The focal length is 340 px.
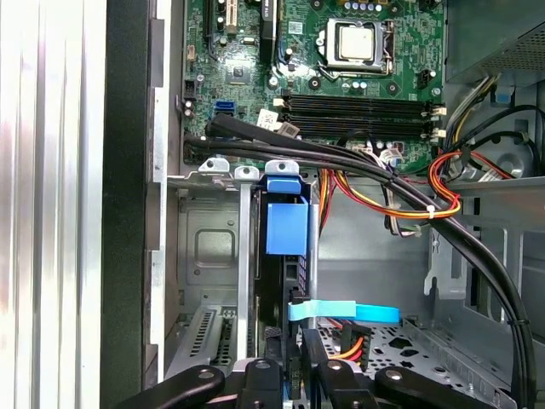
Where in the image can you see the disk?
(288, 229)

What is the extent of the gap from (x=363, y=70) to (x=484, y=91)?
11.6 cm

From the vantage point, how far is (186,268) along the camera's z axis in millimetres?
320

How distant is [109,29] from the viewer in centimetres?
14.8

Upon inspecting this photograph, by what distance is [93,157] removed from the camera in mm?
316

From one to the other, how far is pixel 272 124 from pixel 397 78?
0.511ft

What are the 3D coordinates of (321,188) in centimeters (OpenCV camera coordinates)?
(3.7, -1.5, 25.6)

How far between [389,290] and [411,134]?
156 millimetres

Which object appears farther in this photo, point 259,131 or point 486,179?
point 486,179

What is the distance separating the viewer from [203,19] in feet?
0.99

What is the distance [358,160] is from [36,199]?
0.29 m

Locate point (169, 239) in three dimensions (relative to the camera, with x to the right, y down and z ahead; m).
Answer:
(-0.086, 0.025, 0.280)

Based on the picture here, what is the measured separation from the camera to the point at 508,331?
236 millimetres

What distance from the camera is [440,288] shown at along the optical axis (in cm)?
28.3

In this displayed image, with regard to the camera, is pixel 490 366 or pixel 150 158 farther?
pixel 490 366

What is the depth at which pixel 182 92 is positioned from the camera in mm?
304

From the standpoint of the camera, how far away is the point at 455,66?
0.32 meters

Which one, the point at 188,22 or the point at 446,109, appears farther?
the point at 446,109
